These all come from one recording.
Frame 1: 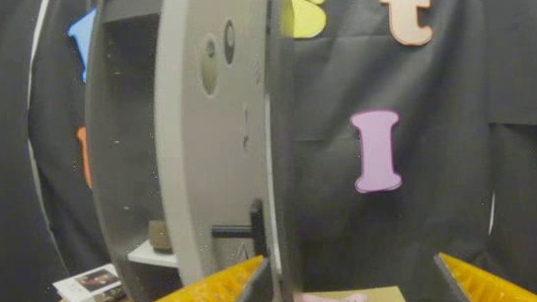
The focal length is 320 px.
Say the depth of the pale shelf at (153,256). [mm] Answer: about 614 mm
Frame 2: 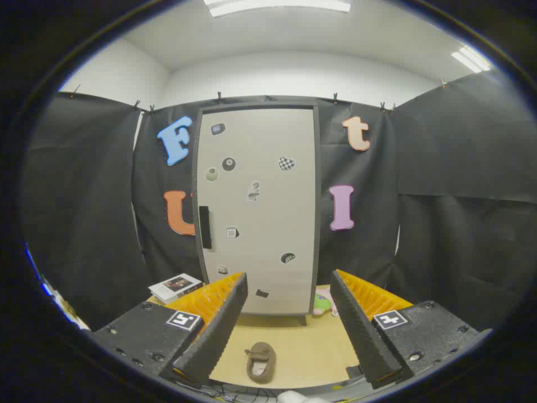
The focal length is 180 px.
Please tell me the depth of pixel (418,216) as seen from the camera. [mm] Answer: about 835 mm
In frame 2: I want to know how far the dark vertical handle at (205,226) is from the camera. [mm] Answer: about 534 mm
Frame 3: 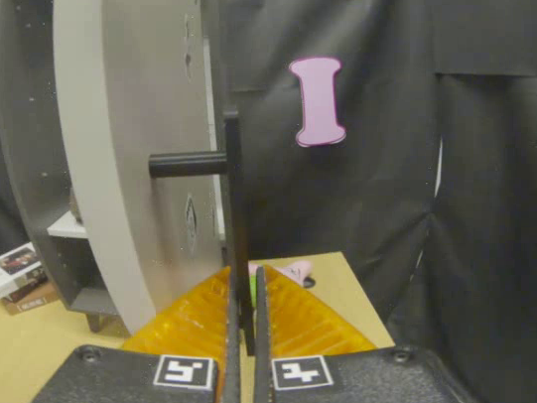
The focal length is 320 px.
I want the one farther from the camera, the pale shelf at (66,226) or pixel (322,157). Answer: pixel (322,157)
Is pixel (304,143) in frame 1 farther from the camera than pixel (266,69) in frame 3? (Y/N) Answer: Y
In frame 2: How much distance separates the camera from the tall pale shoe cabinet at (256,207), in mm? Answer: about 524 mm
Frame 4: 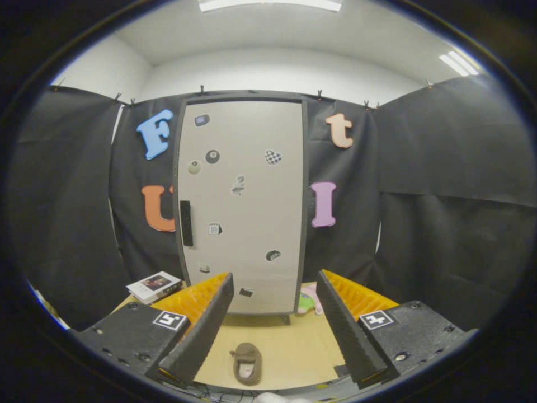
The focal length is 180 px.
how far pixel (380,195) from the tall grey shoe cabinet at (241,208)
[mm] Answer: about 1055 mm
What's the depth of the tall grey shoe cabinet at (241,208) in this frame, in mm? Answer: about 496 mm
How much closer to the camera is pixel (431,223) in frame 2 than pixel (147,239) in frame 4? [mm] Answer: 177 mm
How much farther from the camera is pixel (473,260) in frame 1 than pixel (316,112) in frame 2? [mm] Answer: 524 mm
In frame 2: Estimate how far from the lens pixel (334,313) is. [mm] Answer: about 649 mm
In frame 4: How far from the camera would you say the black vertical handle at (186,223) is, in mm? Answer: about 485 mm
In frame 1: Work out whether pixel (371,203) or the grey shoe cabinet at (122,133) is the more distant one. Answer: pixel (371,203)
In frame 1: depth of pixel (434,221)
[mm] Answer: about 1032 mm
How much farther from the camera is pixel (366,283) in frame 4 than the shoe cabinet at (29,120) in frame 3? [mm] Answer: 708 mm
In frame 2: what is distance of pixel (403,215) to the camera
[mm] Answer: about 979 mm
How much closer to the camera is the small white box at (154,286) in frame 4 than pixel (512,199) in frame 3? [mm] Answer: 113 mm
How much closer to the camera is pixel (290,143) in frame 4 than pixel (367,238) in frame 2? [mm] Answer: 565 mm
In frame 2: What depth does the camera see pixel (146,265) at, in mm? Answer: about 1002 mm
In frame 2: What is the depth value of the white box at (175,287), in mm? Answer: about 720 mm
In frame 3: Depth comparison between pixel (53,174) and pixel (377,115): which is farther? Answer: pixel (377,115)
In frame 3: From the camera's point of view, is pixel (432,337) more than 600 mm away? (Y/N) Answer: Y
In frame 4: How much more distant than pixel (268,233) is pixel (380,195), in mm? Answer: about 602 mm
